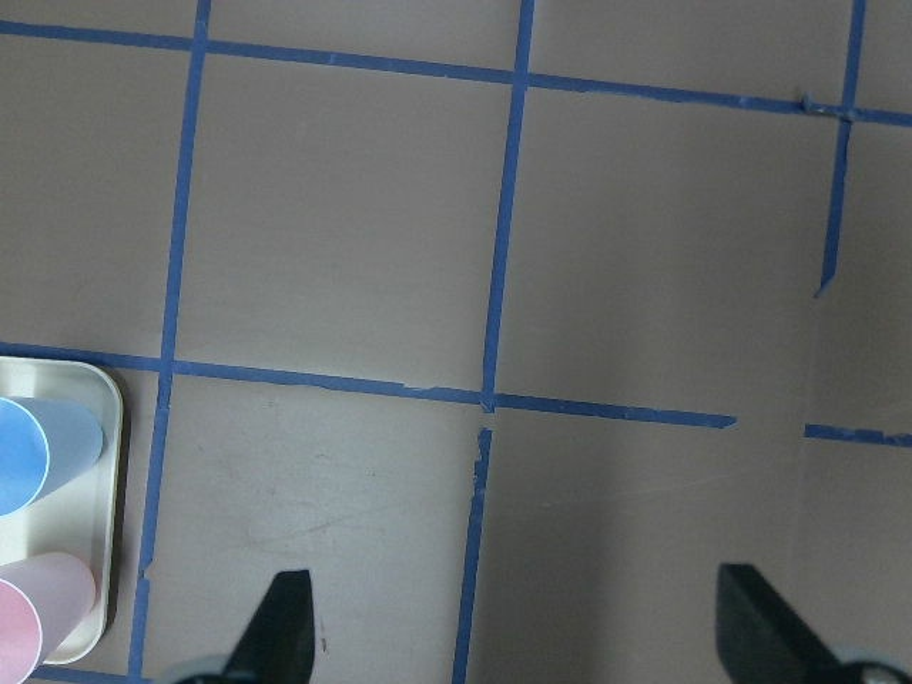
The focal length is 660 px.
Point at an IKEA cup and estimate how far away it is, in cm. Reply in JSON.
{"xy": [52, 438], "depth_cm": 41.3}
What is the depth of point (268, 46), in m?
0.487
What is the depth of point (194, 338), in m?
0.488
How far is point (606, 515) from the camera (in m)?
0.490
